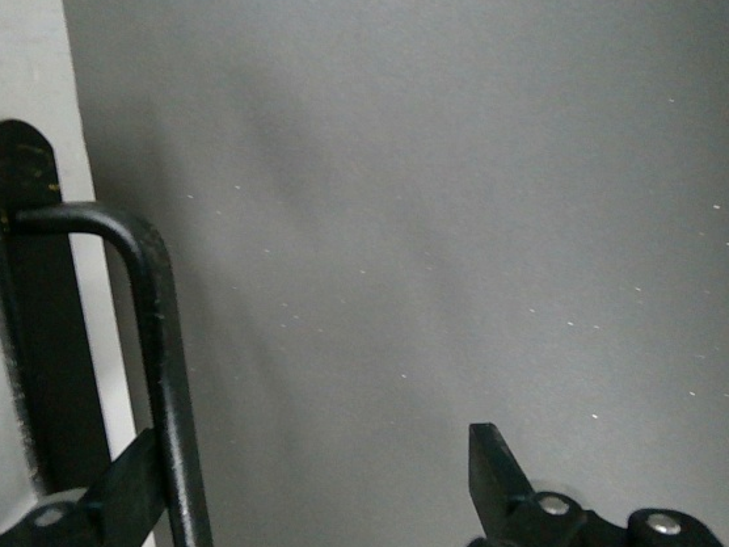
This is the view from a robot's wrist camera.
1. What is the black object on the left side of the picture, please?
A black handle
2. Camera distance of pixel (95, 492) (centimetres)?
~11.6cm
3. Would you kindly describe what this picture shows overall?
A plain grey surface with scattered small white specks fills most of the view, with a pale strip along the left side. A black handle is on the left, and dark gripper fingers reach in from the bottom edge.
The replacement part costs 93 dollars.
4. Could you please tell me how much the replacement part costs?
The replacement part costs 93 dollars.
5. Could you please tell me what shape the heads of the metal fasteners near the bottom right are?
Round
